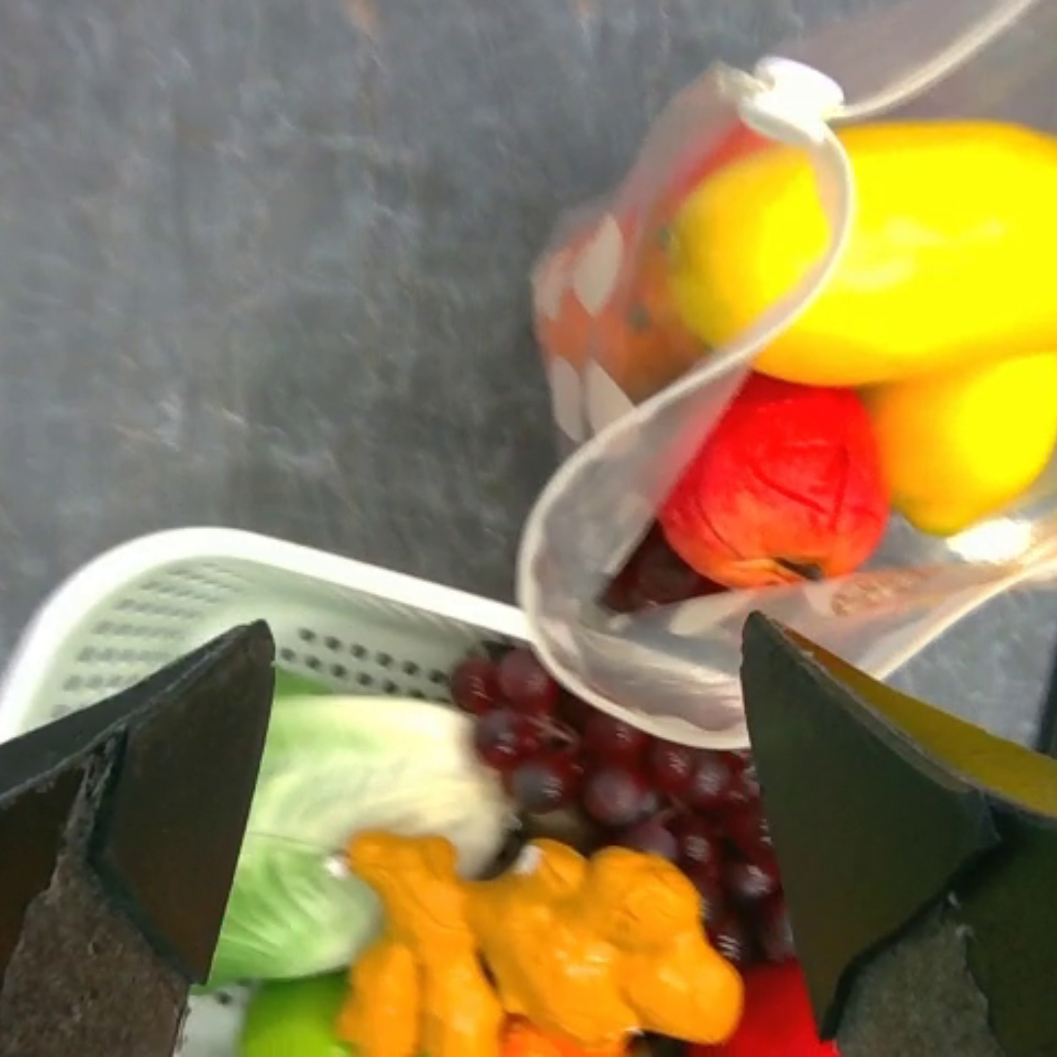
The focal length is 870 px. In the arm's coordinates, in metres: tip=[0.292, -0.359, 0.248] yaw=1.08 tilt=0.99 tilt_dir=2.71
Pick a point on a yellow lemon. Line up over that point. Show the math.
Yellow lemon: pixel (998, 232)
Where the gripper would land: (559, 629)
Offset right in the image ≈ 0.107 m
Offset up in the image ≈ 0.090 m
Image right, in the arm's axes = (cos(yaw), sin(yaw)) = (cos(1.08), sin(1.08)) = (0.471, 0.882)
Image up, in the arm's axes = (-sin(yaw), cos(yaw)) = (-0.882, 0.471)
Move = offset right * image right + offset up * image up = 0.107 * (0.471, 0.882) + 0.090 * (-0.882, 0.471) = (-0.029, 0.137) m
New position = tip + move = (0.292, -0.359) + (-0.029, 0.137) = (0.263, -0.222) m
Distance to move = sqrt((-0.029)^2 + 0.137^2) = 0.140 m
Lined up already (within 0.02 m)? 0.140 >= 0.02, so no
